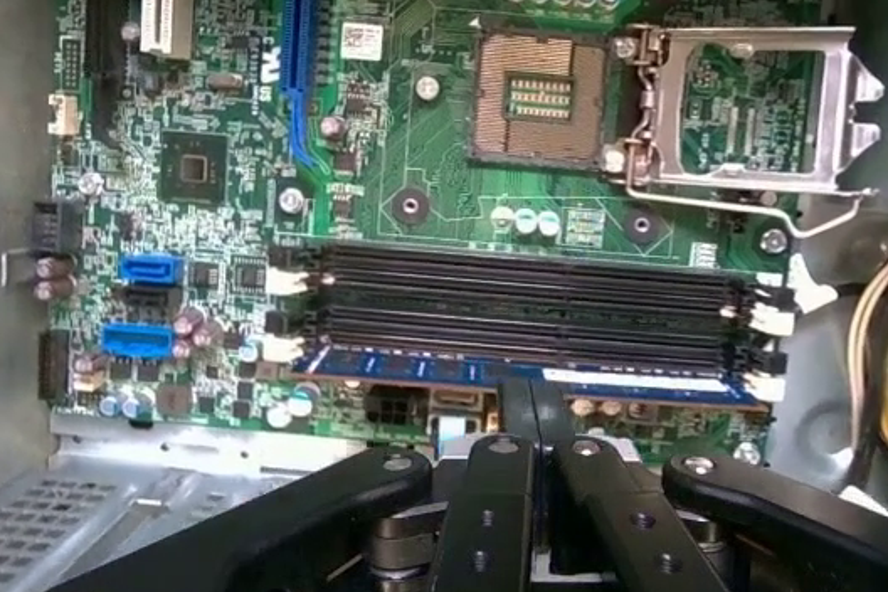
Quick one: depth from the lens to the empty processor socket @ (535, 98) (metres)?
0.211
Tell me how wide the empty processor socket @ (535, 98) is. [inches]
1.5
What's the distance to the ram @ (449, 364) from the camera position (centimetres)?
20.5
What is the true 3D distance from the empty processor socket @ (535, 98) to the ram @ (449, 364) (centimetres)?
8.7
